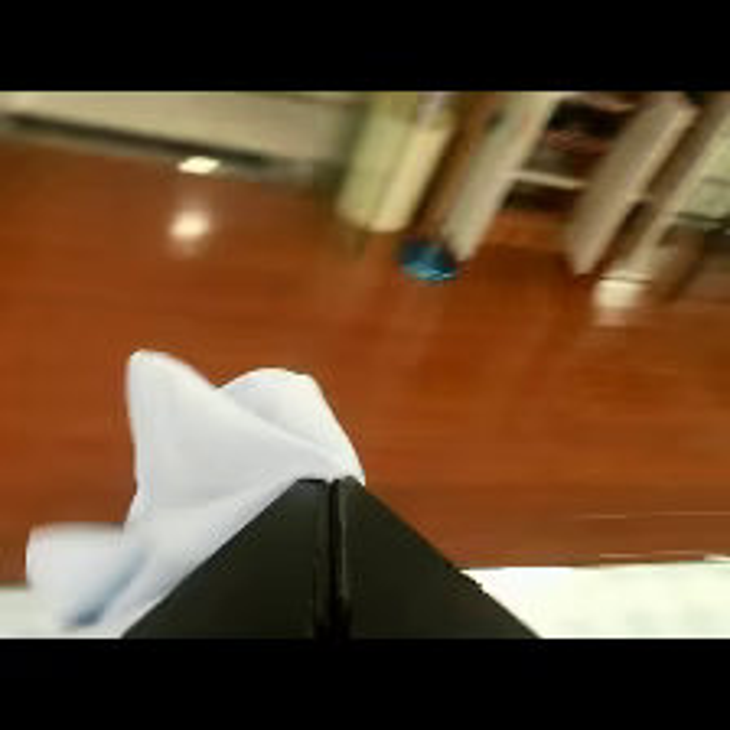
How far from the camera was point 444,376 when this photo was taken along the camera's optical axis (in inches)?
40.05

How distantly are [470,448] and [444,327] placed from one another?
0.751ft

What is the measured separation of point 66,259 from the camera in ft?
3.190

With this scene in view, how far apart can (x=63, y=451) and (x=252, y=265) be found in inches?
16.38

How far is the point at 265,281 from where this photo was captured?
3.474ft

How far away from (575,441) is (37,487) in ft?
2.103

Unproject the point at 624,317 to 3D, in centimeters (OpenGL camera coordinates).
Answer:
(46.0, 9.7, -126.9)

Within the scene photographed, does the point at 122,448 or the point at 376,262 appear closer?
the point at 122,448

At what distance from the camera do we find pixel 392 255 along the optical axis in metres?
1.202

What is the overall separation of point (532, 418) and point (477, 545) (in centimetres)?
24.4

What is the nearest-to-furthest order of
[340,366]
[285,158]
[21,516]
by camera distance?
[21,516] < [340,366] < [285,158]

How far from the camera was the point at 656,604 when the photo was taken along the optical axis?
832mm

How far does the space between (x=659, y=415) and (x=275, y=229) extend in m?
0.611

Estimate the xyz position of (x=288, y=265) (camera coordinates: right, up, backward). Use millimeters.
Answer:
(-73, 158, -1101)

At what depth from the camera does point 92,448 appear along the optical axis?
2.534 ft

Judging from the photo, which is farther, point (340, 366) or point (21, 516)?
point (340, 366)

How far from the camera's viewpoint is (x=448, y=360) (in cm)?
104.6

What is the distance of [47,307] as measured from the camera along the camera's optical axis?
89.9 cm

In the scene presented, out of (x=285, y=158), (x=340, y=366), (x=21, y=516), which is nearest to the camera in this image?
(x=21, y=516)

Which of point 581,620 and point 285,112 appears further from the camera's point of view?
point 285,112

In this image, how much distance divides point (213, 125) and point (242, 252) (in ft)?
0.950

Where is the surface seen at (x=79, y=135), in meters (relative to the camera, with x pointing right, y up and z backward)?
(-0.390, 0.364, -1.173)

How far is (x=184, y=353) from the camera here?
0.908 m
